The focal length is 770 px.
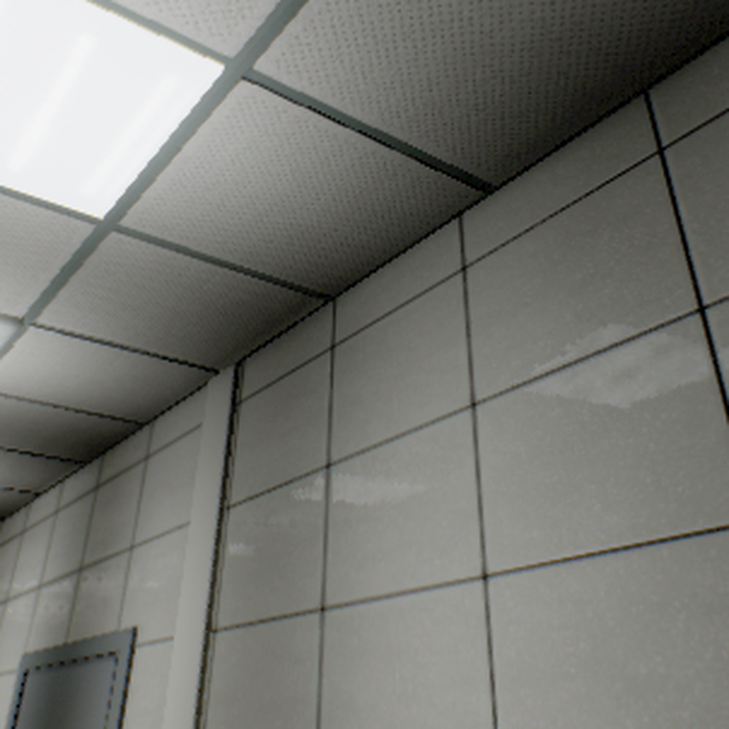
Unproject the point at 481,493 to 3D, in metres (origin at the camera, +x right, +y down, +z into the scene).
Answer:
(0.34, 0.35, 2.36)

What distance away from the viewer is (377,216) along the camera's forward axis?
2723 mm

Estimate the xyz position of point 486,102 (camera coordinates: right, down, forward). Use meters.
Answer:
(0.36, -0.78, 2.16)

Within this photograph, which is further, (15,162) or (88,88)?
(15,162)

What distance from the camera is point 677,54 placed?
6.44 ft

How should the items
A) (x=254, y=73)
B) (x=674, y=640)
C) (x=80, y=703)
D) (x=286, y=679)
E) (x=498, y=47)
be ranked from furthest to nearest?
1. (x=80, y=703)
2. (x=286, y=679)
3. (x=254, y=73)
4. (x=498, y=47)
5. (x=674, y=640)

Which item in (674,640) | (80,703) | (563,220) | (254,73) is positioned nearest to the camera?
(674,640)

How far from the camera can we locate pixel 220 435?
3880mm

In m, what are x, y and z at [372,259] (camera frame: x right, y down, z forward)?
(0.03, -0.43, 3.01)

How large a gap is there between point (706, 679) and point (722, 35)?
5.04ft

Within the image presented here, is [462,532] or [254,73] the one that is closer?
[254,73]

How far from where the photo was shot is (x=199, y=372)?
13.4 feet

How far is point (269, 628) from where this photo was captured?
10.4 feet

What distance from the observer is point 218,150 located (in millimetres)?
2390

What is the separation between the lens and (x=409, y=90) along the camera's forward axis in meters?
2.12

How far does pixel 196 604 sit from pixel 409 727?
1.49 m

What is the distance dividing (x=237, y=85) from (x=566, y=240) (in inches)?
42.1

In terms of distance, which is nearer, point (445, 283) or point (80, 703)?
point (445, 283)

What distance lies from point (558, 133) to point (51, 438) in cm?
396

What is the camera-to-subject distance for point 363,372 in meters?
3.03

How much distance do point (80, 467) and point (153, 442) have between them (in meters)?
1.28

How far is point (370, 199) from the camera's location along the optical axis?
2628mm

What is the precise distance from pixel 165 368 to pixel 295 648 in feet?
5.35
